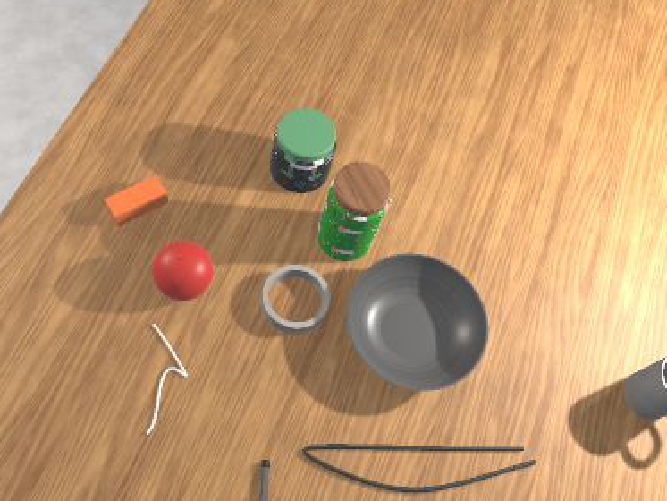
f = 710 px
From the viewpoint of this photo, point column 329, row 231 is 952 millimeters away.
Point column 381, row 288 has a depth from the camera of 985 millimeters.
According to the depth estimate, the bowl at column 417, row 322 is 983 millimeters from the camera.
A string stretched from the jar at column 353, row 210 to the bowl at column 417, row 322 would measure 203 millimeters.
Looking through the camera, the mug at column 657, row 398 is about 926 millimeters away.
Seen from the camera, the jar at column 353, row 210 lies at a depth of 881 millimeters.
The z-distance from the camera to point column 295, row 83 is 1132 millimeters.
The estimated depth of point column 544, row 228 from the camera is 1087 millimeters.
